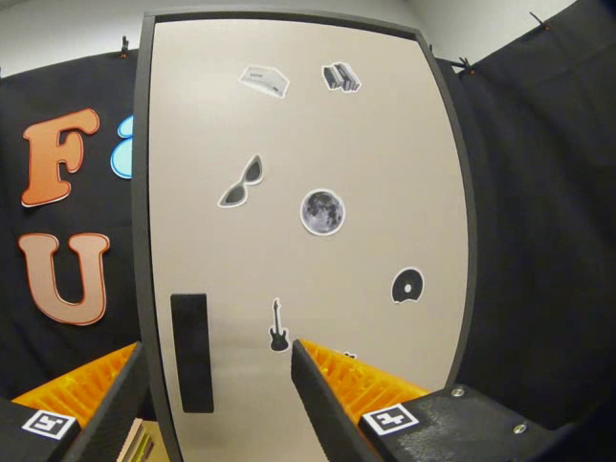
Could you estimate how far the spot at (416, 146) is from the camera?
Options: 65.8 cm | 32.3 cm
32.3 cm
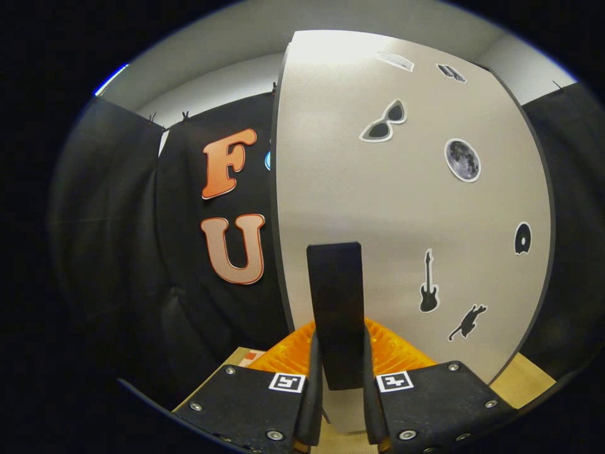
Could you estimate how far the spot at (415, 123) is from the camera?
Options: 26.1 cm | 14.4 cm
14.4 cm
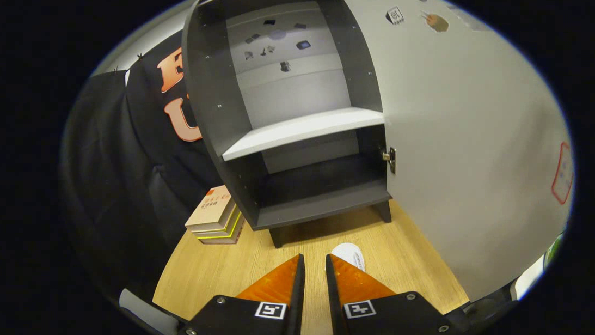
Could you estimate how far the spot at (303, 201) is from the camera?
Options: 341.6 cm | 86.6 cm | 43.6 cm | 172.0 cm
43.6 cm
